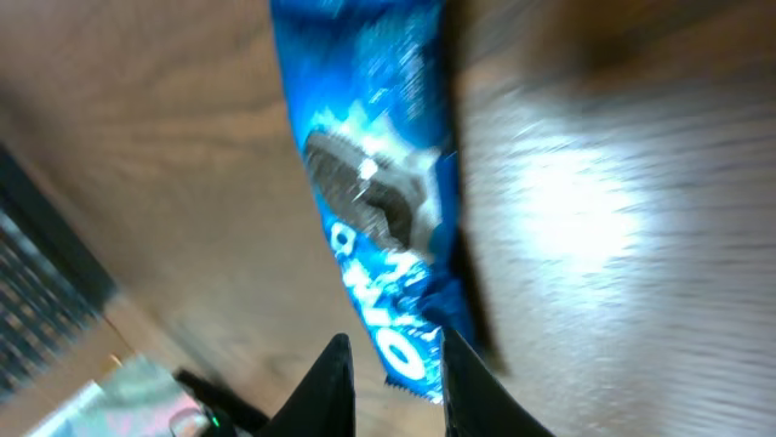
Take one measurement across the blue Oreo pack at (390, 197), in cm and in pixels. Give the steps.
Real size ≈ 5.0 cm
Endpoints: (318, 204), (456, 191)
Apparent size = √((456 − 318)² + (204 − 191)²) = 139 px
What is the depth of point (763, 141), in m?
0.085
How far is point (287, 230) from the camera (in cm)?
22.1
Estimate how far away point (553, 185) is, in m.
0.118
